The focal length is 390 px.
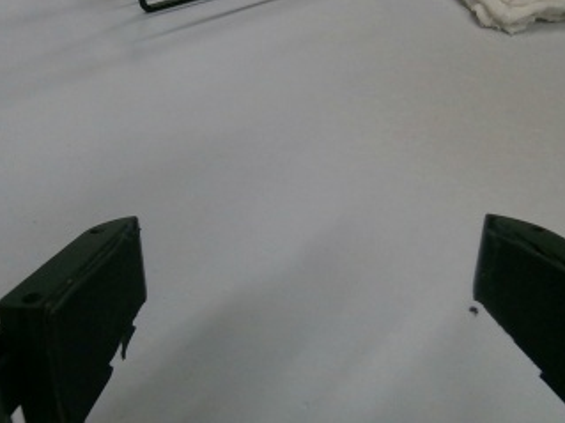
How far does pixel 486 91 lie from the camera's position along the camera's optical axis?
24.2cm

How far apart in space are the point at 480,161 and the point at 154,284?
0.17 meters

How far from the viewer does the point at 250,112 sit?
0.20 metres

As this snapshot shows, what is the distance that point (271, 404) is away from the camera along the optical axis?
12.4 cm

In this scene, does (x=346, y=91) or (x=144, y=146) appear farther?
(x=346, y=91)

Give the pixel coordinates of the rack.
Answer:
(167, 2)

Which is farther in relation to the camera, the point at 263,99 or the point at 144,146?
the point at 263,99

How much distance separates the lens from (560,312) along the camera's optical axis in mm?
72

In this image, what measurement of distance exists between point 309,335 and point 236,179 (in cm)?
7.6

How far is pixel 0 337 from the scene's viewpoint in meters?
0.06

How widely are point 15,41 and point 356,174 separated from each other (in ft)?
0.67

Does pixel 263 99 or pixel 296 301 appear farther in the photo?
pixel 263 99

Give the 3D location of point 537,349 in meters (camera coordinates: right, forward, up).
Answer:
(0.051, 0.078, -0.028)

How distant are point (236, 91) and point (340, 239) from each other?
104 mm

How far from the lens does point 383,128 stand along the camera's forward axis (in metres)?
0.21

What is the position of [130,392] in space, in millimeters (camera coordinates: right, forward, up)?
(-48, 120, -57)

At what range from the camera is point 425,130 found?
21.3cm

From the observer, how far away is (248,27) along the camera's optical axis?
249 mm
